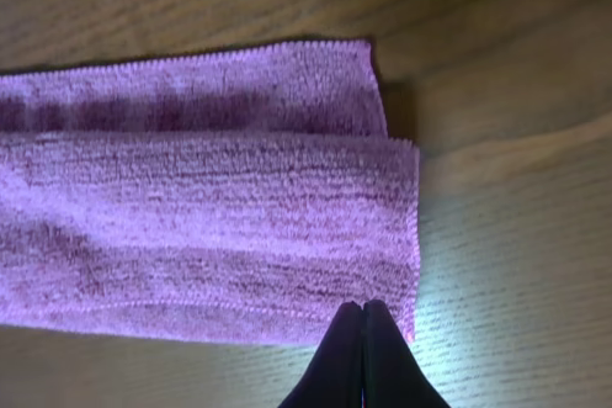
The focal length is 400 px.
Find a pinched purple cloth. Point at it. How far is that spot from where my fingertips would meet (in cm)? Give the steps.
Where the fingertips would meet: pixel (356, 331), depth ≈ 9.5 cm
Pinched purple cloth: pixel (192, 184), depth ≈ 14.9 cm
Ahead = object depth - fingertip depth = 14.9 - 9.5 = 5.4 cm
Right of the fingertips ≈ -6.1 cm
Down from the fingertips ≈ -3.5 cm
Straight-line distance = sqrt(ahead^2 + right^2 + down^2) = sqrt(5.4^2 + (-6.1)^2 + (-3.5)^2) = 8.9 cm
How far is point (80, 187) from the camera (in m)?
0.16
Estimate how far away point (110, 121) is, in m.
0.17
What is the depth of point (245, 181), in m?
0.14
